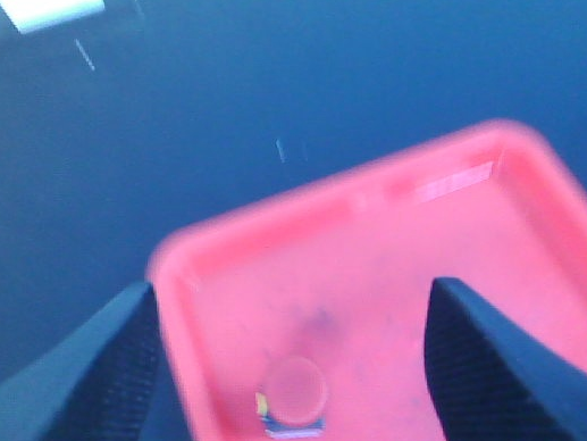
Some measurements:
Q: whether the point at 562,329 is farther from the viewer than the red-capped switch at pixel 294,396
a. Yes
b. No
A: a
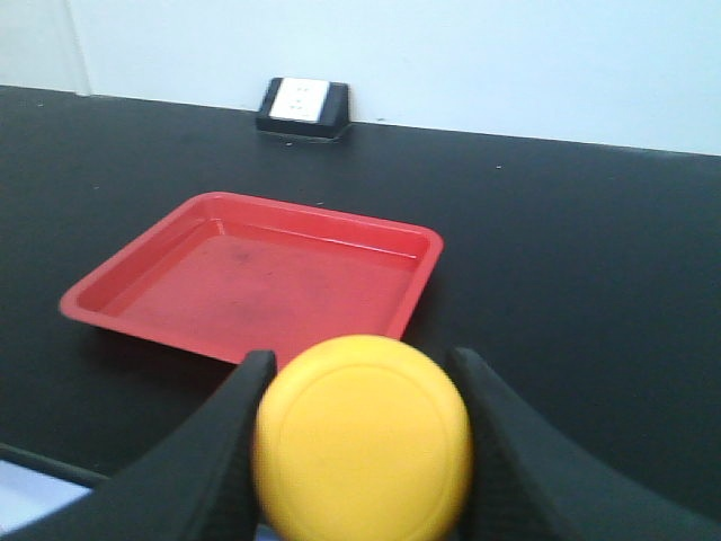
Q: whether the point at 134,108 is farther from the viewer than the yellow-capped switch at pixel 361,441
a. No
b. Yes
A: b
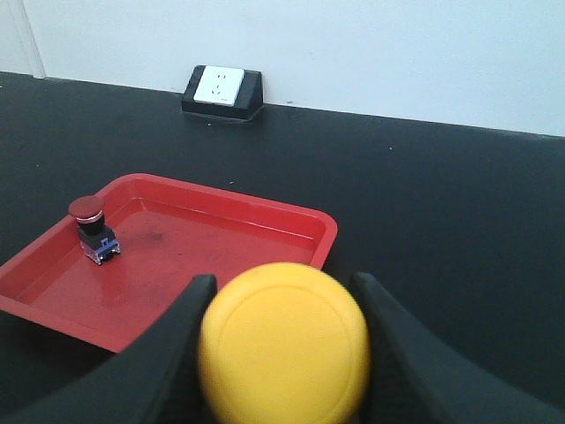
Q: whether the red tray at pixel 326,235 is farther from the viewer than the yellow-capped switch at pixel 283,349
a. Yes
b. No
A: a
